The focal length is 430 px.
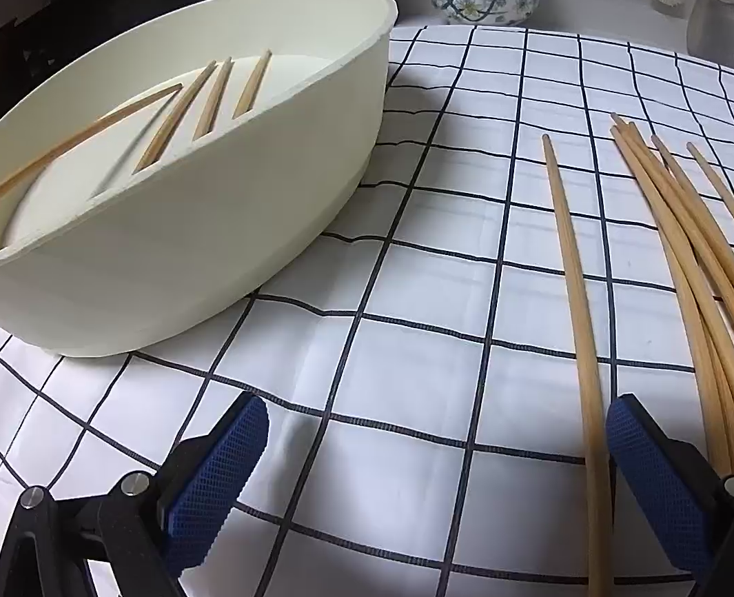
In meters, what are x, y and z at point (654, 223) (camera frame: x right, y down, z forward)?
(0.137, -0.036, 0.167)

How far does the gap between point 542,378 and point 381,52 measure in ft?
0.438

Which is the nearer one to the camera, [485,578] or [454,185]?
[485,578]

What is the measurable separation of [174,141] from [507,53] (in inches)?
10.10

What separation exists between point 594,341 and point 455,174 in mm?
110

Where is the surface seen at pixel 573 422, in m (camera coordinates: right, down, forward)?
(0.065, 0.041, 0.120)

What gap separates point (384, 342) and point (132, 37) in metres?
0.320

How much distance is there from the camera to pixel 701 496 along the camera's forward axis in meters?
0.054

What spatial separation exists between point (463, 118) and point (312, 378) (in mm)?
181

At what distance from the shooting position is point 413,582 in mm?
96

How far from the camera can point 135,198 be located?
9.4 centimetres

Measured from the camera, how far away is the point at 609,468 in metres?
0.108

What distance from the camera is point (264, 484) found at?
0.390 ft

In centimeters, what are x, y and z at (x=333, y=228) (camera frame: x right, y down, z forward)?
(-1.5, -3.1, 18.6)

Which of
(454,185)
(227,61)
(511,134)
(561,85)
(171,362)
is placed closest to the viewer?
(171,362)

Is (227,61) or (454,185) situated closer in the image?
(454,185)

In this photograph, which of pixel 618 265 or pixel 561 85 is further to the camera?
pixel 561 85

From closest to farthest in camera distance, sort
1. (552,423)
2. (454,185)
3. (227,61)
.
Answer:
(552,423) → (454,185) → (227,61)

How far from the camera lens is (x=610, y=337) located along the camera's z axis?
0.447 ft

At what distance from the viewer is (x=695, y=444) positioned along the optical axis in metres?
0.105

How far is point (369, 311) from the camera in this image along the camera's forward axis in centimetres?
15.6

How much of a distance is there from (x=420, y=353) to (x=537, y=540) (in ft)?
0.237

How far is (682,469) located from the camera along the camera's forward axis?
6.3 cm
